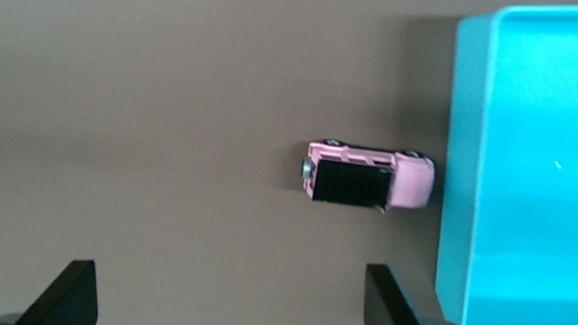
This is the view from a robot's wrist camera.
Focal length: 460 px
If this image were split down the middle into two tiles, which tile would lack the part of the turquoise bin located at (539, 252), left or right? Format: JSON
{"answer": "left"}
Which side of the pink jeep toy do I put my fingers on to slide it farther from the gripper, left or right, in the camera view? Format: JSON
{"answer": "left"}
